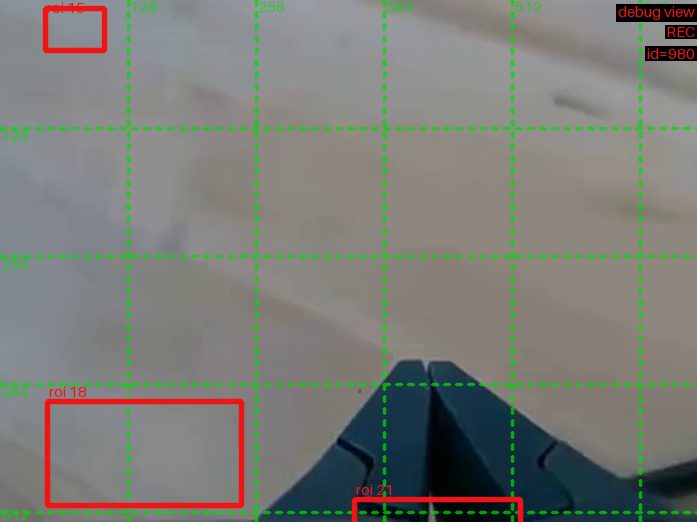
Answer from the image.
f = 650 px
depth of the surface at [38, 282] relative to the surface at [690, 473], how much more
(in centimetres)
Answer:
4.1
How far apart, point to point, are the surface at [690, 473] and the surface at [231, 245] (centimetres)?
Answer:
10.6
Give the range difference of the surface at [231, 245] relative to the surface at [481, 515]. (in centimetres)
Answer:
8.0
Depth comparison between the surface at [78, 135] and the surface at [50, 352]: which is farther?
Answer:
surface at [78, 135]
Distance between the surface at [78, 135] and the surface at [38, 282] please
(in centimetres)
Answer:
4.1
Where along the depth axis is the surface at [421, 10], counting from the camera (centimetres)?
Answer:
16.7
